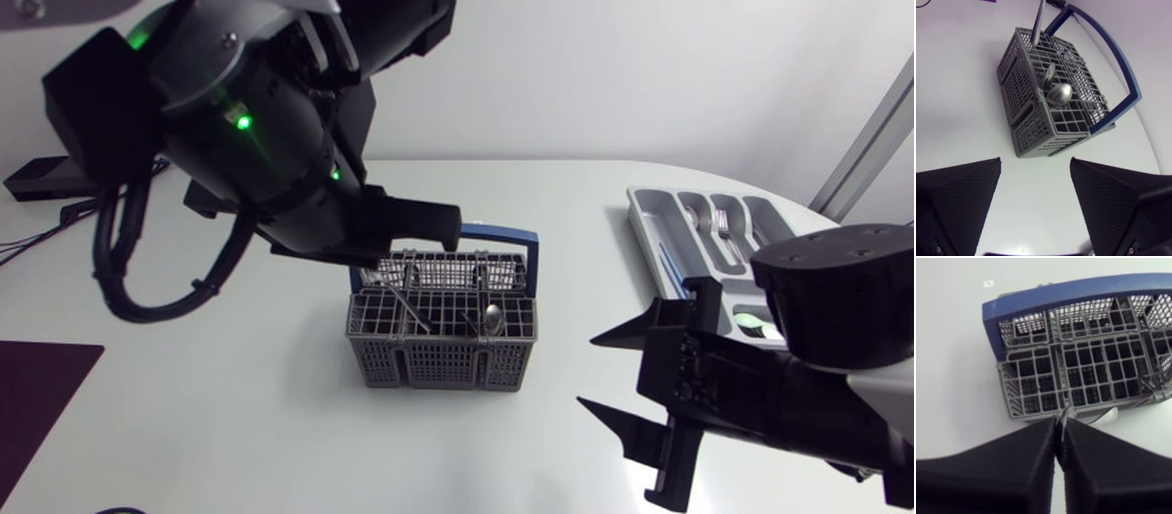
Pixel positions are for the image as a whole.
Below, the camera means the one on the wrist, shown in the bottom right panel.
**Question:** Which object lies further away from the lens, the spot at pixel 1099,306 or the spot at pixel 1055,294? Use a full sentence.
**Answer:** Looking at the spot at pixel 1099,306 and the spot at pixel 1055,294, the one further back is the spot at pixel 1099,306.

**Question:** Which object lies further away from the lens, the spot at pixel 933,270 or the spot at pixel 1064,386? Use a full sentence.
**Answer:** Looking at the spot at pixel 933,270 and the spot at pixel 1064,386, the one further back is the spot at pixel 933,270.

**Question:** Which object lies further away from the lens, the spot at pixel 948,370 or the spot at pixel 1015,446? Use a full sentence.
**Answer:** Looking at the spot at pixel 948,370 and the spot at pixel 1015,446, the one further back is the spot at pixel 948,370.

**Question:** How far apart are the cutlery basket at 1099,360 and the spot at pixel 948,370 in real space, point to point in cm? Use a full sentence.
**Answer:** A straight line from the cutlery basket at 1099,360 to the spot at pixel 948,370 would be 25.6 cm long.

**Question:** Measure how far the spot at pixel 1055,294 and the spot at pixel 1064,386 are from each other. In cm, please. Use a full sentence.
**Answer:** distance from the spot at pixel 1055,294 to the spot at pixel 1064,386 is roughly 11.0 cm

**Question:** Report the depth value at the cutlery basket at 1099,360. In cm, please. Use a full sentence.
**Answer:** The camera's distance to the cutlery basket at 1099,360 comes out to 26.5 cm.

